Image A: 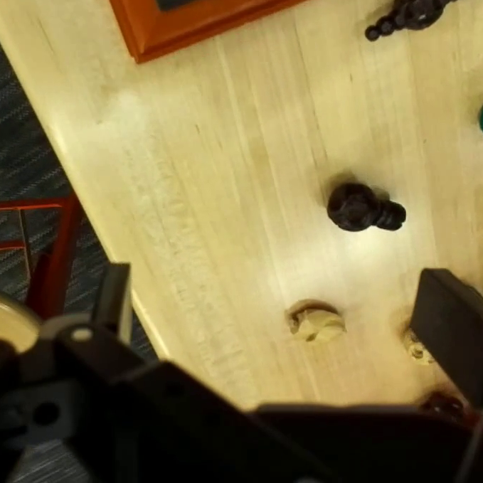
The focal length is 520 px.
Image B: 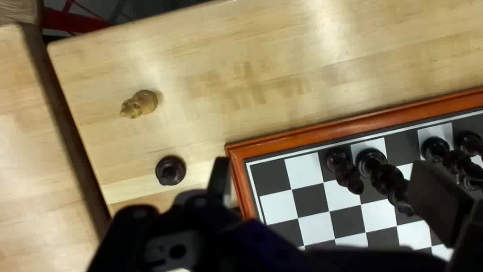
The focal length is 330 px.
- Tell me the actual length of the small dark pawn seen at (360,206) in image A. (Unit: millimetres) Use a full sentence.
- Measured along its longest side, the small dark pawn seen at (360,206) in image A is about 41 millimetres.
